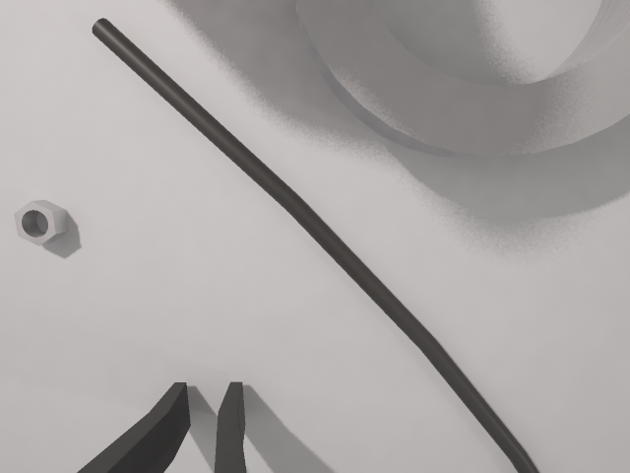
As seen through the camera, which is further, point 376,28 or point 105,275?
point 105,275

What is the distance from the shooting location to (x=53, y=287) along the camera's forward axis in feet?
0.461

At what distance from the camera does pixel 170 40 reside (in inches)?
4.94

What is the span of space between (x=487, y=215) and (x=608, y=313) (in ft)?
0.176

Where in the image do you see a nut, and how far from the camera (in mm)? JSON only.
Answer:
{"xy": [31, 223], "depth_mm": 134}

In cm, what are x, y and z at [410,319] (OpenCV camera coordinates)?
(3.1, 2.7, 13.1)

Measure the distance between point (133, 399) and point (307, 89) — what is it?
0.126 m

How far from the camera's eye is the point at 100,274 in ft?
0.456

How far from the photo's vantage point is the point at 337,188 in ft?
0.429

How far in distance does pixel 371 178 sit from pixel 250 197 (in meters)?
0.040

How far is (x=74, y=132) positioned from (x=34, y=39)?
0.030 m

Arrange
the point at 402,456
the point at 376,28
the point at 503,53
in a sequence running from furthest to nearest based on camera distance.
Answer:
the point at 402,456 > the point at 503,53 > the point at 376,28

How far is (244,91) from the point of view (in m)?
0.127

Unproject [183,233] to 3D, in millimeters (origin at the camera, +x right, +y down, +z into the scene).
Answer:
(-45, -1, 135)

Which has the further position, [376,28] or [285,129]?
[285,129]

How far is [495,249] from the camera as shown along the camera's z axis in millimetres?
132

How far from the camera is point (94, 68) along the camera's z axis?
12.8cm

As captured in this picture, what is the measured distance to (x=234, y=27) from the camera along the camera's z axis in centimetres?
12.4
